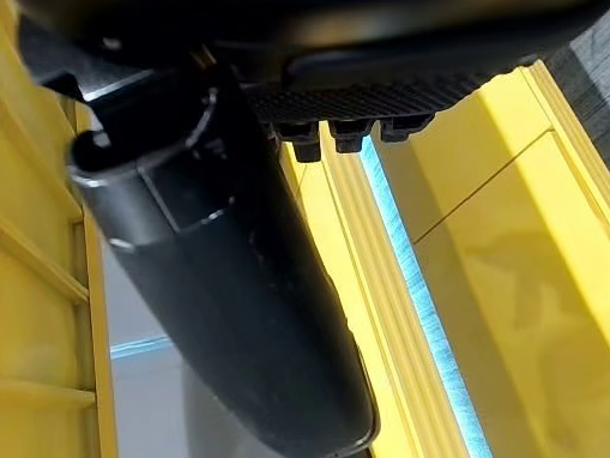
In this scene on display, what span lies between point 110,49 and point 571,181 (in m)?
0.701

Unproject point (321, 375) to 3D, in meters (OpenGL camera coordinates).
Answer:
(0.003, -0.029, -0.070)

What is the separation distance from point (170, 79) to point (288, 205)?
0.024 metres

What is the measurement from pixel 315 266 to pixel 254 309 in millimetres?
14

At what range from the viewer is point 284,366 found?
66 mm

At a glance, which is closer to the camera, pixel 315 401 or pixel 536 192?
pixel 315 401

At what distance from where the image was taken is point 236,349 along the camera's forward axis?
0.063m

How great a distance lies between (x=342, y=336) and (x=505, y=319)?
0.773 metres

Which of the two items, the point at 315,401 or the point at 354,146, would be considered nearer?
the point at 315,401

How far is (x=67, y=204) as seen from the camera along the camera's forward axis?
691 mm

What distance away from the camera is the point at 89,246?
714mm

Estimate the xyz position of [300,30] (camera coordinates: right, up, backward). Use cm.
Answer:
(-0.1, 2.5, -4.7)

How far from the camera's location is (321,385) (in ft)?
0.234

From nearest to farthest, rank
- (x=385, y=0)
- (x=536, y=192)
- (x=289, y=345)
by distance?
1. (x=385, y=0)
2. (x=289, y=345)
3. (x=536, y=192)

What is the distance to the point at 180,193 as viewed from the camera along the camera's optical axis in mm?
50

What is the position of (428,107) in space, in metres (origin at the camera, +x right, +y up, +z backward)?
(0.025, 0.025, -0.075)

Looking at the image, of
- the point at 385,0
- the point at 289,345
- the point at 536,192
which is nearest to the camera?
the point at 385,0

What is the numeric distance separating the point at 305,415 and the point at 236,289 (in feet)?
0.117

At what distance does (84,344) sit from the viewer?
644mm

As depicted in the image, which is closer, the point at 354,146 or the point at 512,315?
the point at 354,146

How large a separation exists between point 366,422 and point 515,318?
0.741 metres

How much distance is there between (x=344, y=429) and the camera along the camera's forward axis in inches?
3.17

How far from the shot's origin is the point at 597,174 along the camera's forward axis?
542 mm
